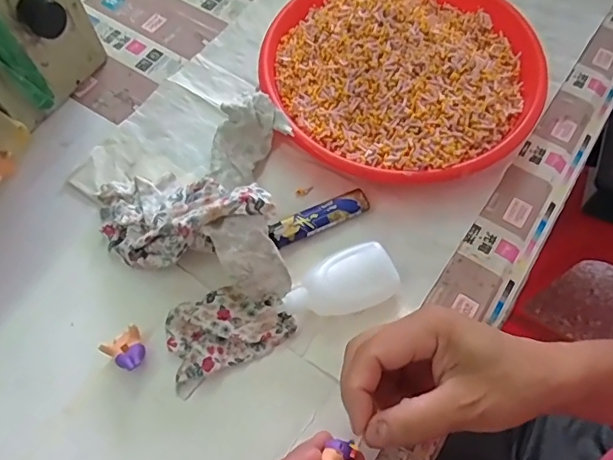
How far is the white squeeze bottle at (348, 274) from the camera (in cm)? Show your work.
Edges: (282, 306), (394, 265)
Actual size ≈ 8.4 cm
Size in the image = √((394 - 282)² + (306 - 265)²) = 119 px
Focal length ≈ 500 px
Distance = focal length · actual size / size in the image = 500 · 8.4 / 119 = 35.3 cm
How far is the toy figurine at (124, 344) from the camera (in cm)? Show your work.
Edges: (99, 351), (137, 327)
Actual size ≈ 3.0 cm
Size in the image = √((137 - 99)² + (351 - 327)²) = 45 px
Distance = focal length · actual size / size in the image = 500 · 3.0 / 45 = 33.3 cm
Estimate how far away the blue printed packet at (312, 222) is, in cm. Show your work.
Edges: (270, 238), (366, 197)
Actual size ≈ 8.0 cm
Size in the image = √((366 - 270)² + (238 - 197)²) = 104 px
Distance = focal length · actual size / size in the image = 500 · 8.0 / 104 = 38.5 cm
